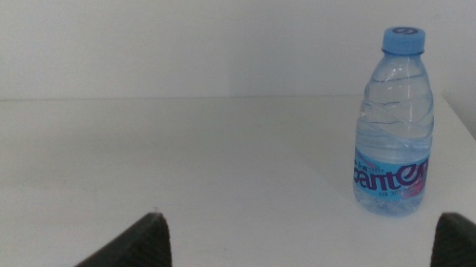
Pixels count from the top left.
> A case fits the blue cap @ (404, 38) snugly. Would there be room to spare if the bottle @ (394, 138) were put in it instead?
no
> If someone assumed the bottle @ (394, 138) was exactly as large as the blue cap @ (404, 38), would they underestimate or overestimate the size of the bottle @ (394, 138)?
underestimate
